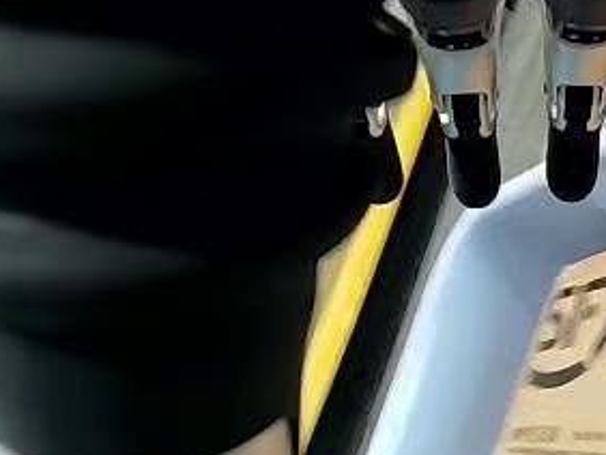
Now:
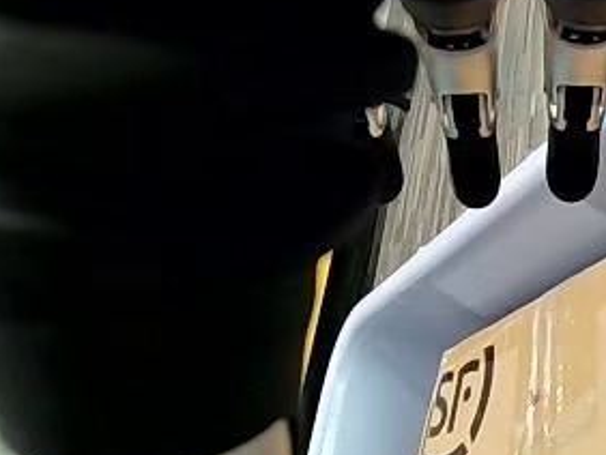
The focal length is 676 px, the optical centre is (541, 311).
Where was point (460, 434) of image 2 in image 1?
[580, 351]
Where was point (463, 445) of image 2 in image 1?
[582, 362]
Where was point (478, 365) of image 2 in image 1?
out of view
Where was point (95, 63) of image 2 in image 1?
on the gripper
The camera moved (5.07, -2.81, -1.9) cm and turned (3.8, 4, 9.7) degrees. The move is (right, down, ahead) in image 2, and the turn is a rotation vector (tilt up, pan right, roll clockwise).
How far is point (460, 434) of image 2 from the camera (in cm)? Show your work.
Same point in image 1: (580, 351)
Lens distortion: small
Corrected for the turn = (580, 351) rotated by (-3.8, -4, -9.7) degrees = (543, 393)
Disparity in x = 543 - 460 = 83 px
Pixels from centre = 543 - 541 = 2 px
Depth = (focal length × move right - pixels from centre × move ahead) / disparity = (676 × 5.07 - 2 × (-1.9)) / 83 = (3427.32 - (-3.8)) / 83 = 3431.12 / 83 = 41.3 cm
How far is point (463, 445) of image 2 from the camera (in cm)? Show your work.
Same point in image 1: (582, 362)
Lens distortion: small
Corrected for the turn = (582, 362) rotated by (-3.8, -4, -9.7) degrees = (547, 403)
Disparity in x = 547 - 463 = 84 px
Pixels from centre = 547 - 541 = 6 px
Depth = (focal length × move right - pixels from centre × move ahead) / disparity = (676 × 5.07 - 6 × (-1.9)) / 84 = (3427.32 - (-11.4)) / 84 = 3438.72 / 84 = 40.9 cm
